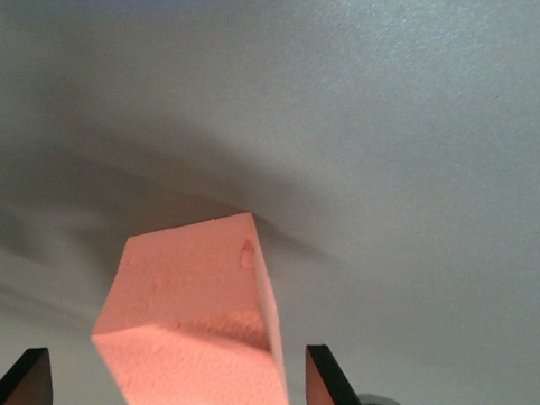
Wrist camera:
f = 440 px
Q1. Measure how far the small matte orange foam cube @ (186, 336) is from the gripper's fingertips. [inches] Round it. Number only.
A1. 1

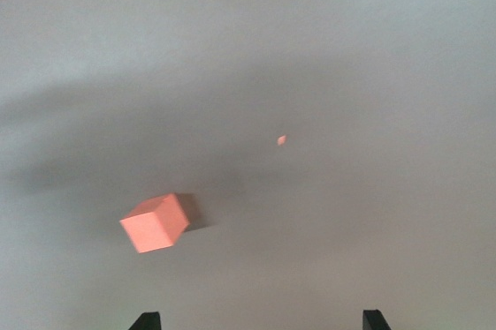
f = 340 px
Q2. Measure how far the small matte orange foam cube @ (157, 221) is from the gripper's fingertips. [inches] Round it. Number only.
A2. 14

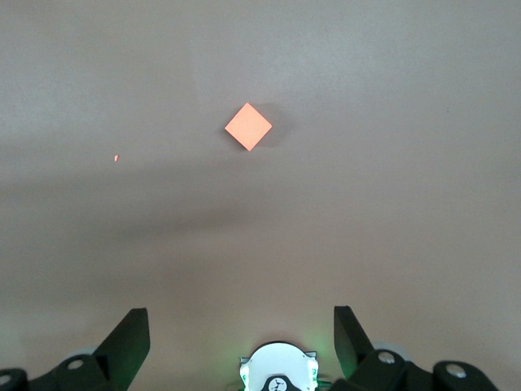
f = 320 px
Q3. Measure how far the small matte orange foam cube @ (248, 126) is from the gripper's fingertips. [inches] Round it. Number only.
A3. 17

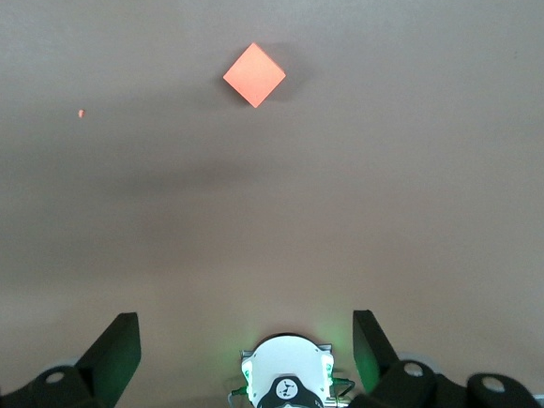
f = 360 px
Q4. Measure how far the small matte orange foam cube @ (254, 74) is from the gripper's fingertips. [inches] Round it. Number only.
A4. 15

